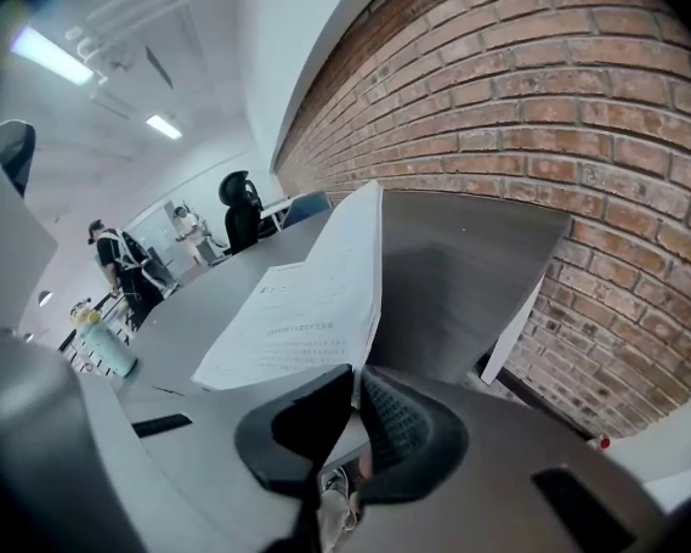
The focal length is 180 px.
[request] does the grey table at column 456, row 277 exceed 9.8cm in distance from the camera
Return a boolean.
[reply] true
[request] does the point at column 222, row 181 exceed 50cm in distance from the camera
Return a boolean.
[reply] true
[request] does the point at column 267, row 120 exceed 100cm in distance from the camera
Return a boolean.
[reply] true
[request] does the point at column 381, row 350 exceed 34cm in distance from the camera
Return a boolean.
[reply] false
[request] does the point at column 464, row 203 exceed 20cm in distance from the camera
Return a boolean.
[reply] true
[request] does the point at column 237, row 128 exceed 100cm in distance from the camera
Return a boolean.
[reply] true
